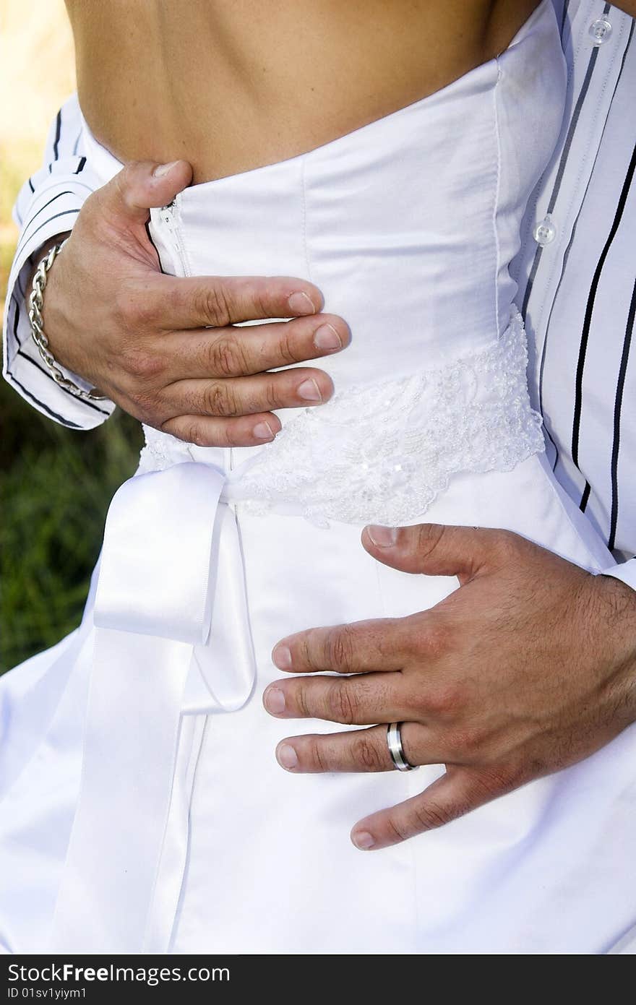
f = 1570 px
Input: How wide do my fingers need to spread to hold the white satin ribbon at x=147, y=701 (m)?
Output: Somewhere near 0.074 metres.
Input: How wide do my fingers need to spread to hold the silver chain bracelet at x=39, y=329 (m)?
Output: Somewhere near 0.008 metres.
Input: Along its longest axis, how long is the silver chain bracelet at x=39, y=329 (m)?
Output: Somewhere around 0.084 metres.
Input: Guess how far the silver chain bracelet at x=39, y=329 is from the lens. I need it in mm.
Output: It's roughly 962 millimetres from the lens.
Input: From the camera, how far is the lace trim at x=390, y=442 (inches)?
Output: 31.0 inches from the camera.
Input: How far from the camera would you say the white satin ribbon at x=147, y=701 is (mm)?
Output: I'd say 798 millimetres.
